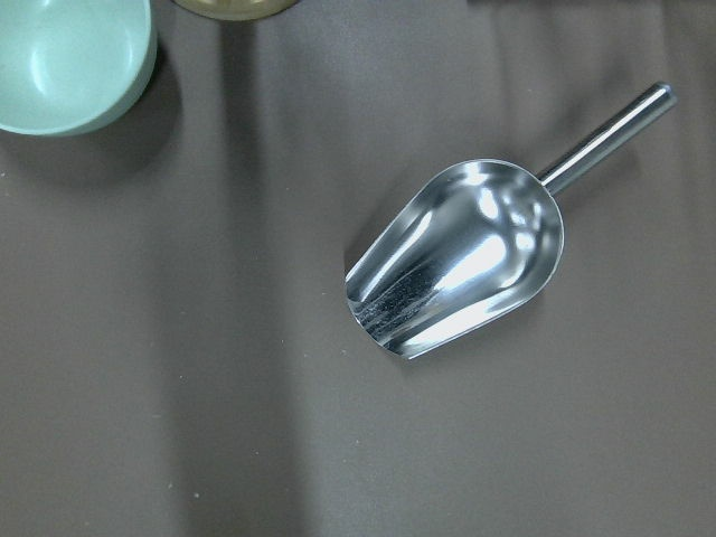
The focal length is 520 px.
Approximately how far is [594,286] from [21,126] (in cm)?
39.0

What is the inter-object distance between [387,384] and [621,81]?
272 mm

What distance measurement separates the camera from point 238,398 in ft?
1.190

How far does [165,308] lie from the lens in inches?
14.31

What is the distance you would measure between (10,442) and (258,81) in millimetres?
309

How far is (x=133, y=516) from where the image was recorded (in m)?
0.361

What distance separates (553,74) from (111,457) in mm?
412

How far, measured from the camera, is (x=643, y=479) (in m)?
0.362

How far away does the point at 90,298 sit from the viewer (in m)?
0.363

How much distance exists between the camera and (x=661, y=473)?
36.2 cm

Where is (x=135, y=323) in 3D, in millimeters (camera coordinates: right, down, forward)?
(-157, 40, 363)

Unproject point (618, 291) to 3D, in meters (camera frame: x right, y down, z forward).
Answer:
(0.182, 0.017, 0.365)

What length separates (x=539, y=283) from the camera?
330 millimetres

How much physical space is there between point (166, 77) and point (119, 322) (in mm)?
176

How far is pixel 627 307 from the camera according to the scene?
1.197ft

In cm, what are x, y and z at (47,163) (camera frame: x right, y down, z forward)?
(-22.1, -7.3, 36.5)

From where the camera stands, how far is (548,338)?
1.195 feet

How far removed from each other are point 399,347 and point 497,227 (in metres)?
0.103
